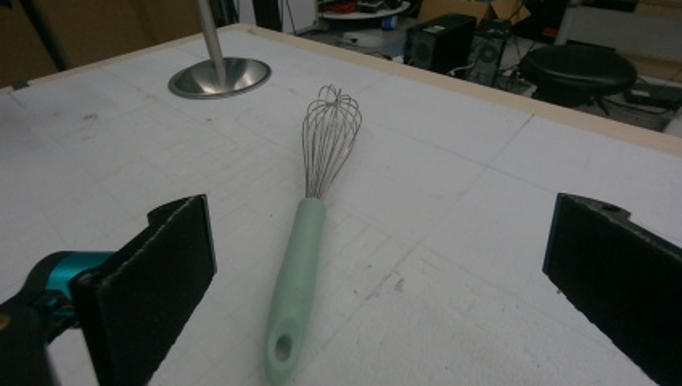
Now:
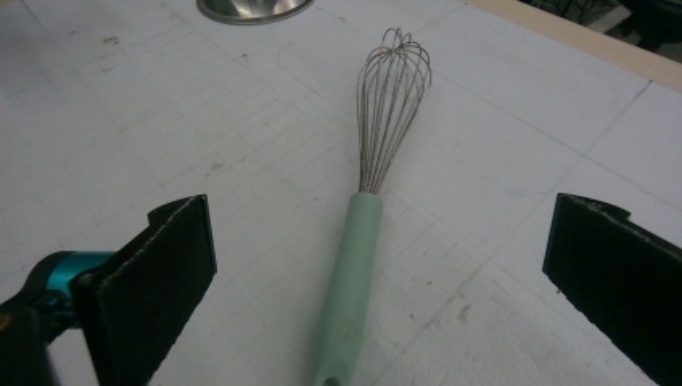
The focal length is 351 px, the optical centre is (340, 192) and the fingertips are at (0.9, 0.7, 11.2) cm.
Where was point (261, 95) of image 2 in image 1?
[223, 146]
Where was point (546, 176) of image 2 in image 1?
[459, 182]
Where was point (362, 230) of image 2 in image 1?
[308, 224]
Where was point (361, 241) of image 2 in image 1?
[307, 232]
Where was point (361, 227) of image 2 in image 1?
[306, 222]
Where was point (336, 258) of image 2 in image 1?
[287, 248]
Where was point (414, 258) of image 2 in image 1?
[355, 249]
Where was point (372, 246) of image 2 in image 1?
[317, 237]
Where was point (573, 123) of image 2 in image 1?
[478, 145]
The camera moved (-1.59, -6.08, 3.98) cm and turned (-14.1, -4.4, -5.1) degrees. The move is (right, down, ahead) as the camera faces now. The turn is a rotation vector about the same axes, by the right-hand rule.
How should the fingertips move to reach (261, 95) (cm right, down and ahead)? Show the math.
In image 1: (223, 146)
Lens distortion: small
With the camera's turn undone = (223, 146) rotated by (14.1, 4.4, 5.1) degrees = (254, 46)
Parallax in y = 46 - 95 = -49 px
Pixels from centre = 46 - 192 = -146 px
Depth = (focal length * move down - pixels from centre * move ahead) / parallax = (351 * (-6.08) - (-146) * 3.98) / (-49) = (-2134.08 - (-581.08)) / (-49) = -1553 / (-49) = 31.7 cm
Right of the camera = (x - centre x) * depth / focal length = (261 - 340) * 31.7 / 351 = -7.1 cm
Down from the camera = (y - centre y) * depth / focal length = (95 - 192) * 31.7 / 351 = -8.8 cm
Offset = (right, down, depth) - fingertips = (-7.1, -8.8, 31.7) - (0.9, 0.7, 11.2) = (-8.0, -9.5, 20.5) cm
Between the fingers? no
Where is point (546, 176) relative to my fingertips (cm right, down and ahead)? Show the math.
In image 1: (459, 182)
Lens distortion: small
With the camera's turn undone = (459, 182) rotated by (14.1, 4.4, 5.1) degrees = (499, 104)
Parallax in y = 104 - 176 = -72 px
Pixels from centre = 104 - 192 = -88 px
Depth = (focal length * move down - pixels from centre * move ahead) / parallax = (351 * (-6.08) - (-88) * 3.98) / (-72) = (-2134.08 - (-350.24)) / (-72) = -1783.84 / (-72) = 24.8 cm
Right of the camera = (x - centre x) * depth / focal length = (546 - 340) * 24.8 / 351 = 14.6 cm
Down from the camera = (y - centre y) * depth / focal length = (176 - 192) * 24.8 / 351 = -1.1 cm
Offset = (right, down, depth) - fingertips = (14.6, -1.1, 24.8) - (0.9, 0.7, 11.2) = (13.7, -1.8, 13.6) cm
Between the fingers? no
